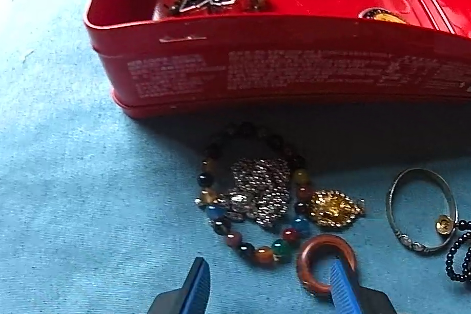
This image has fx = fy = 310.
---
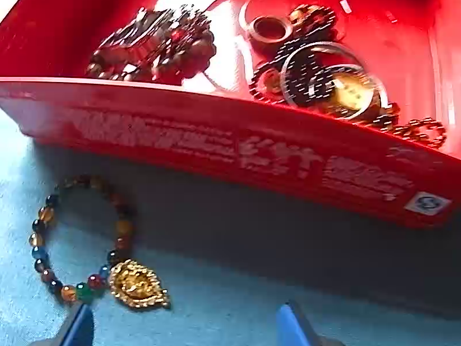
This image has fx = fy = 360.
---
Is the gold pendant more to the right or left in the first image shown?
right
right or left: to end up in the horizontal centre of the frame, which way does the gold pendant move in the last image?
right
